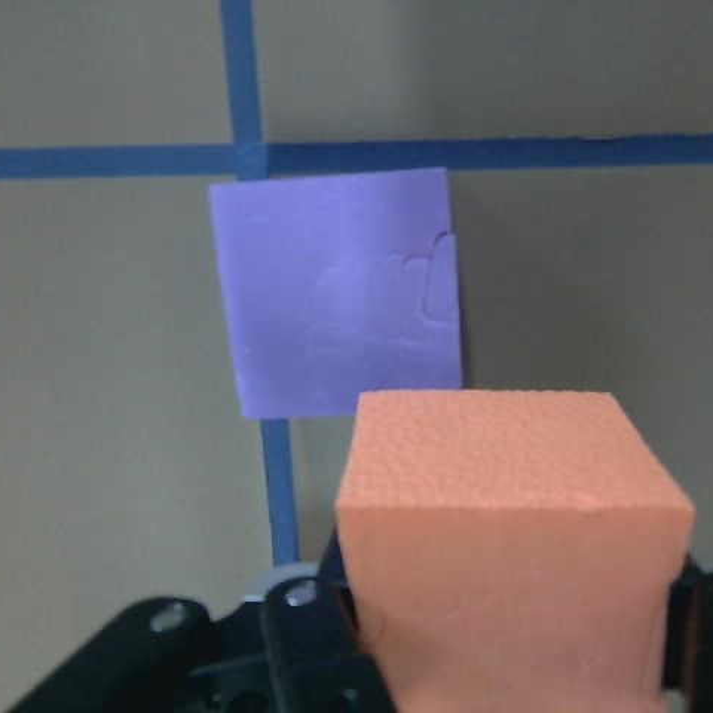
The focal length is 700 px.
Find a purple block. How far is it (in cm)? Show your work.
Position in the image: (337, 263)
Edge pixels: (329, 177), (346, 413)
Size in the image = √((346 - 329)² + (413 - 177)²) = 237 px
Real size ≈ 6.0 cm
Depth = focal length × real size / size in the image = 700 × 6.0 / 237 = 17.7 cm
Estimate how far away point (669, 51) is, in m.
0.220
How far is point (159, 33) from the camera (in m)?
0.218
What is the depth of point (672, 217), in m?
0.231
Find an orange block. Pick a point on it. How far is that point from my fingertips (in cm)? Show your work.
Where the fingertips would meet: pixel (497, 522), depth ≈ 15.9 cm
Orange block: pixel (516, 526), depth ≈ 11.4 cm
Ahead = object depth - fingertip depth = 11.4 - 15.9 = -4.5 cm
Right of the fingertips ≈ 0.0 cm
Down from the fingertips ≈ -1.0 cm
Total distance = √(ahead² + right² + down²) = √((-4.5)² + 0.0² + (-1.0)²) = 4.6 cm
